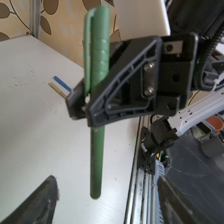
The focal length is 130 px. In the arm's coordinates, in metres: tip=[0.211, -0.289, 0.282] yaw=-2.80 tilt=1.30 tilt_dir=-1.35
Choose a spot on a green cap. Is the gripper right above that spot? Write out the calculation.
Green cap: at (99, 44)
Where the gripper would land: (97, 193)
Error right in the picture ≈ -0.033 m
Error up in the picture ≈ 0.050 m
Picture right, in the arm's axes = (cos(yaw), sin(yaw)) = (cos(-2.80), sin(-2.80)) = (-0.942, -0.335)
Picture up, in the arm's axes = (-sin(yaw), cos(yaw)) = (0.335, -0.942)
Move = error right · picture right + error up · picture up = -0.033 · (-0.942, -0.335) + 0.050 · (0.335, -0.942) = (0.048, -0.036) m
New position = tip + move = (0.211, -0.289) + (0.048, -0.036) = (0.259, -0.325) m
Distance to move = √(0.048² + (-0.036)²) = 0.060 m
Lined up (within 0.02 m)? 0.060 ≥ 0.02, so no
